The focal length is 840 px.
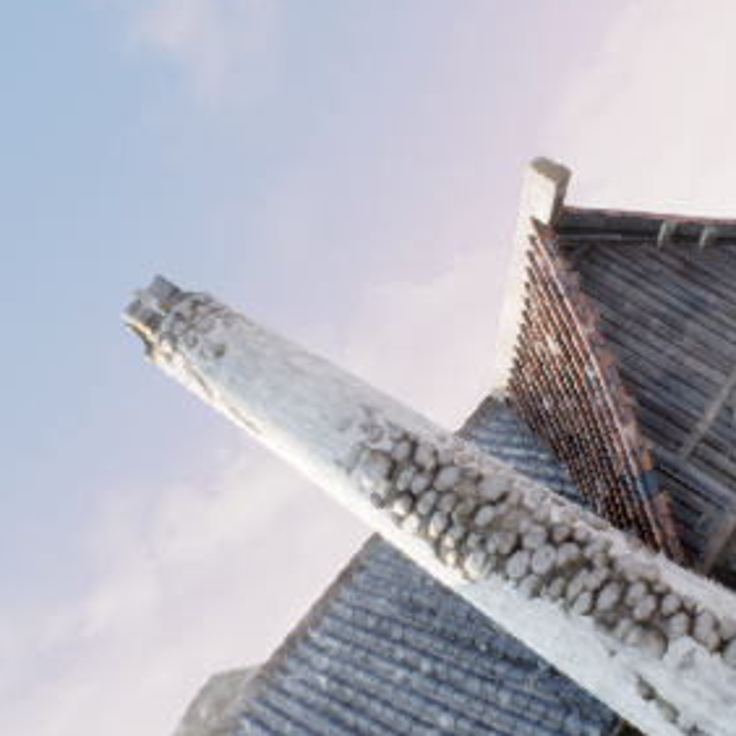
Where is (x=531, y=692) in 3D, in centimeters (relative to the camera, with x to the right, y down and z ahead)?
(134, 268, 641)

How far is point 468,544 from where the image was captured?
19.2 ft

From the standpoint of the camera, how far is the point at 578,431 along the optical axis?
7642mm

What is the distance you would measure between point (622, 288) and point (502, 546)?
299cm

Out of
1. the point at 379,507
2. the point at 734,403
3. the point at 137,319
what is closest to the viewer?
the point at 379,507

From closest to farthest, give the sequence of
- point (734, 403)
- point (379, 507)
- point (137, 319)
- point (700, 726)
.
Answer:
point (700, 726) → point (379, 507) → point (734, 403) → point (137, 319)

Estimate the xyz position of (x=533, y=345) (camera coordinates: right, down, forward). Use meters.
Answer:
(1.75, -0.18, 8.58)

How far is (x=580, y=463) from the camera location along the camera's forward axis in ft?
25.7

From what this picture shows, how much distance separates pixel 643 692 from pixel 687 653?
1.37 ft

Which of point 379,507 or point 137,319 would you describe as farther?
point 137,319

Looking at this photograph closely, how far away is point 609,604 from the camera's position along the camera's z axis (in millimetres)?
5395

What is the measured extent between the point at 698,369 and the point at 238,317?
3.91 m

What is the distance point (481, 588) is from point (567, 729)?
4.39 ft

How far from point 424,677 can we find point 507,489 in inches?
90.4

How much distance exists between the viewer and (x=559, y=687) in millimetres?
6207

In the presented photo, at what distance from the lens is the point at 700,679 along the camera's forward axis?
16.7ft

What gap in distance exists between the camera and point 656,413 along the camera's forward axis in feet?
22.2

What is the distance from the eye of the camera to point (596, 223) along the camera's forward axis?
25.3 ft

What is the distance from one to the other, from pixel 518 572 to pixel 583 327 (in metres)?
2.32

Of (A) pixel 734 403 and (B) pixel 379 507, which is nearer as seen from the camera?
(B) pixel 379 507

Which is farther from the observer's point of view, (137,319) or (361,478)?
(137,319)

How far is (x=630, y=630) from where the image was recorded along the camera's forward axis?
17.4ft

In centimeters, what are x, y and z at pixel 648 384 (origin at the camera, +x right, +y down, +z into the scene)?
(242, 17, 693)
